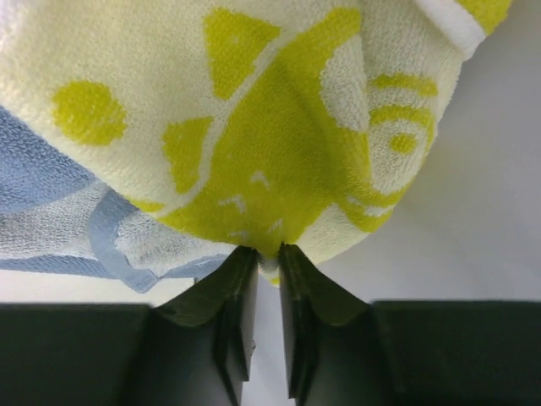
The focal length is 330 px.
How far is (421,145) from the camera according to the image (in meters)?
0.103

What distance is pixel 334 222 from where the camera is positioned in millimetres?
149

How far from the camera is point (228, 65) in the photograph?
8.4 centimetres

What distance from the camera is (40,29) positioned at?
5.9 cm

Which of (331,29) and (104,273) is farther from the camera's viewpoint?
(104,273)

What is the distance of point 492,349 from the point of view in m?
0.030

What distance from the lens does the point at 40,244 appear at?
0.476 feet

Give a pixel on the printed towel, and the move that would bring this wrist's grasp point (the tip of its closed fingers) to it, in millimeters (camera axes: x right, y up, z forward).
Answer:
(279, 152), offset (7, 35, -36)

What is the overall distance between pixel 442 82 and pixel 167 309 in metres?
0.096

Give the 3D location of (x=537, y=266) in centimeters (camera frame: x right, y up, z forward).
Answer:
(9.5, -2.3, 11.6)

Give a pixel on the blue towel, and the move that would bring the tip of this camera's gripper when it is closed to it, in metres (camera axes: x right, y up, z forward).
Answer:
(42, 169), offset (-0.067, 0.029, -0.048)

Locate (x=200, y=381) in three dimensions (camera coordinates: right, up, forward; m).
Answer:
(-0.010, -0.027, 0.050)

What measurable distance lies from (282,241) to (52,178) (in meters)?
0.087

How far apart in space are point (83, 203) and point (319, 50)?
10.7 centimetres

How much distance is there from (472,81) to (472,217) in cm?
5.0

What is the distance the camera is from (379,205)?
119mm

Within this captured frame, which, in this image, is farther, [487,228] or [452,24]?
[487,228]

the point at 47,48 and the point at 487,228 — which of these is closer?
the point at 47,48

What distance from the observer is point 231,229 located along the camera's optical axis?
0.125 meters
